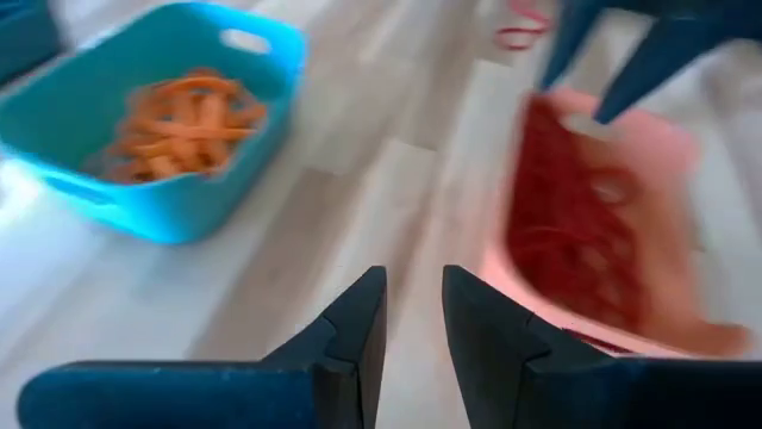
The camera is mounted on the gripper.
Relative to the gripper, is the teal basket seen at (62, 113) on the left?
Options: Yes | No
Yes
In the gripper's frame of reference, is the teal basket seen at (62, 113) up or down from the jaws' axis, and how much?
Options: 0.04 meters up | 0.04 meters down
0.04 meters up
What forward distance along the gripper's pointing direction separates the fingertips from the teal basket seen at (62, 113)?
Options: 0.06 meters | 0.45 meters | 0.11 meters | 0.23 meters
0.11 meters
